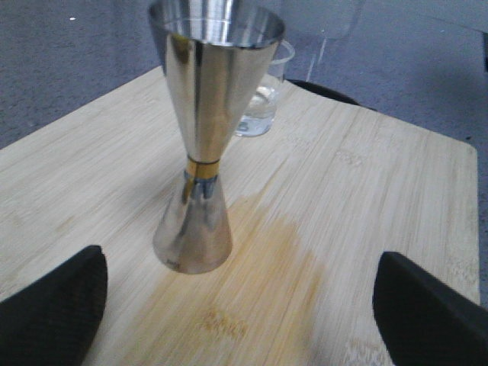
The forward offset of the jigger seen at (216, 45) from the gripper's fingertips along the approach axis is 1.8 cm.
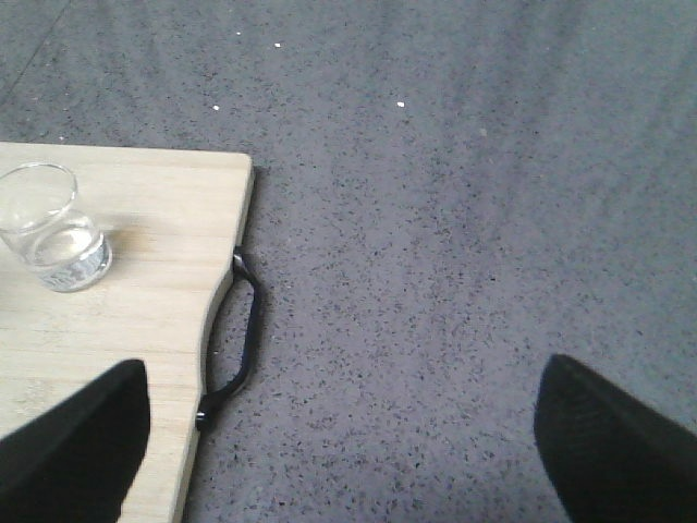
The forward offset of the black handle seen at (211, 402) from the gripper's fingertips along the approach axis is 13.2 cm.
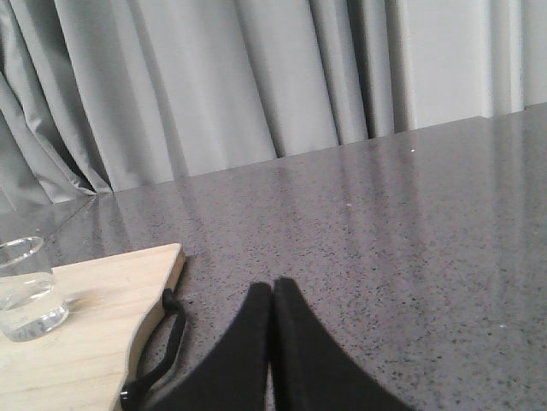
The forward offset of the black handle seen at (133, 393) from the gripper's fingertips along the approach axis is 8.4 cm.
